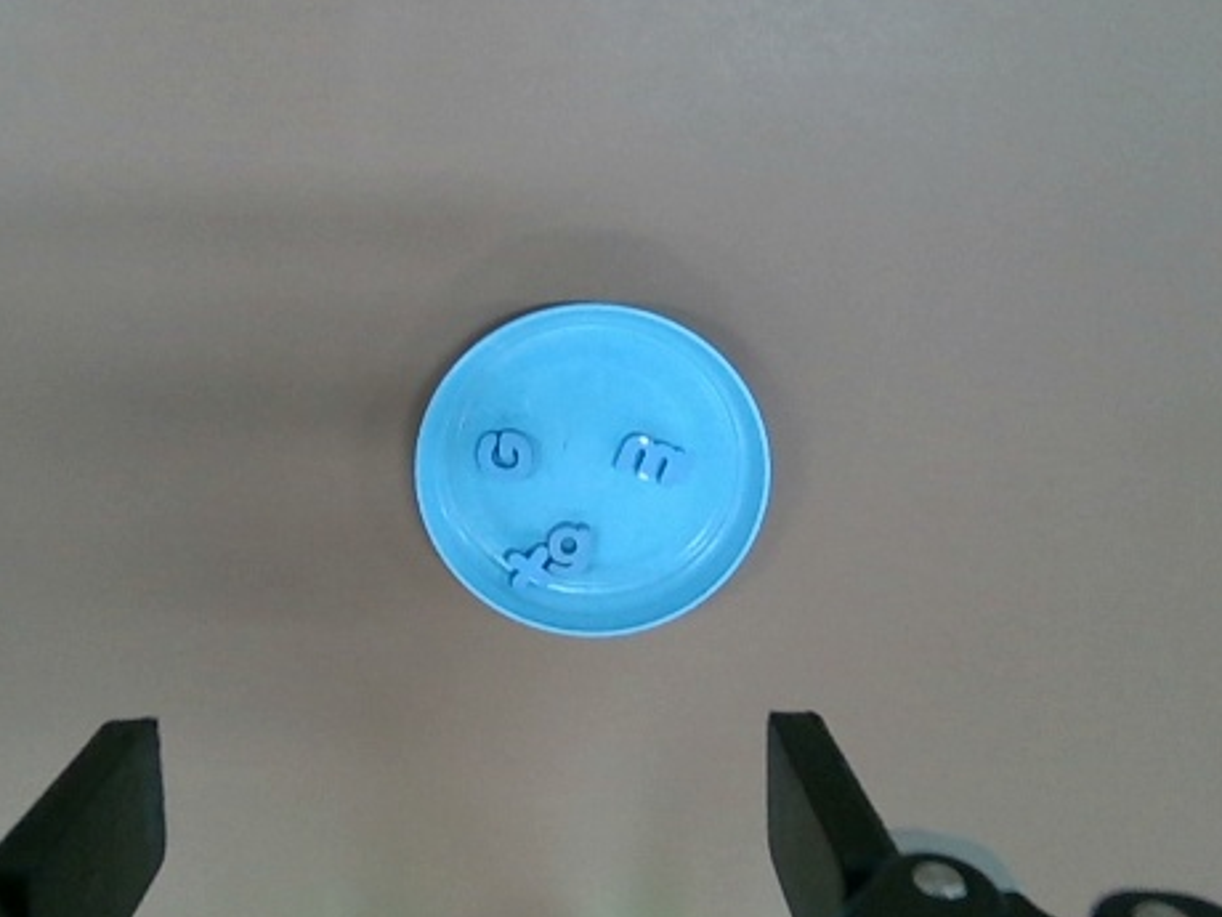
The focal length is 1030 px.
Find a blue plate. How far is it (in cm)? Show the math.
Location: (593, 445)
Edges: (415, 470), (769, 470)
Size in the image = 769 - 415 = 354 px
Actual size: about 19.7 cm
Depth = focal length * actual size / size in the image = 1030 * 19.7 / 354 = 57.3 cm
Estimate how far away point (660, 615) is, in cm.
59.5
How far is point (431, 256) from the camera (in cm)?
57.1
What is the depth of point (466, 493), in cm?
59.4
